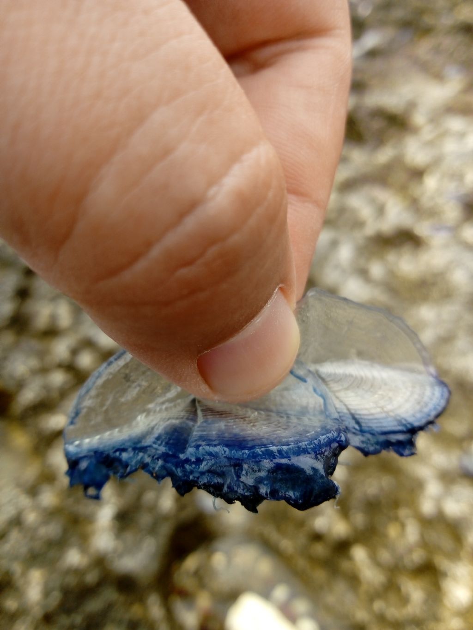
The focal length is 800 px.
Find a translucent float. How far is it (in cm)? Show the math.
Position in the image: (266, 430)
Edges: (67, 455), (436, 376)
Size in pixels = √((436 − 67)² + (455 − 376)²) = 377 px
Physical size ≈ 3.7 cm
Depth = focal length × physical size ÷ size in pixels = 800 × 3.7 ÷ 377 = 7.9 cm
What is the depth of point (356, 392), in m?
0.08
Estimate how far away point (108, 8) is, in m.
0.06
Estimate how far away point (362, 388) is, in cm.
8.4
